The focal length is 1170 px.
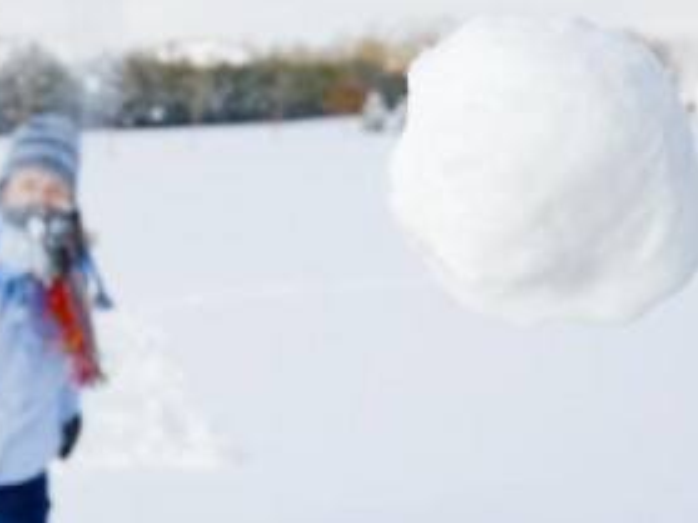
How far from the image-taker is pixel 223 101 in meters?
3.57

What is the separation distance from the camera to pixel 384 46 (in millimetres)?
743

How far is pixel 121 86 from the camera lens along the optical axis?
8366 millimetres

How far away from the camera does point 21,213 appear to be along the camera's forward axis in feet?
8.52

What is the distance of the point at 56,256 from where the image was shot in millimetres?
2616

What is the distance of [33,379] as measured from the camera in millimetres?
2663

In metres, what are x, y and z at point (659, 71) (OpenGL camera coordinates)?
(0.15, 0.09, -0.62)

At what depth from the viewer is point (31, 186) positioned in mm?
2628

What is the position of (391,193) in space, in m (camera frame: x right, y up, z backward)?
(0.02, 0.04, -0.62)

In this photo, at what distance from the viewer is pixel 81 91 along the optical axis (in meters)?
22.6

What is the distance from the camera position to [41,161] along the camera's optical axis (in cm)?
262
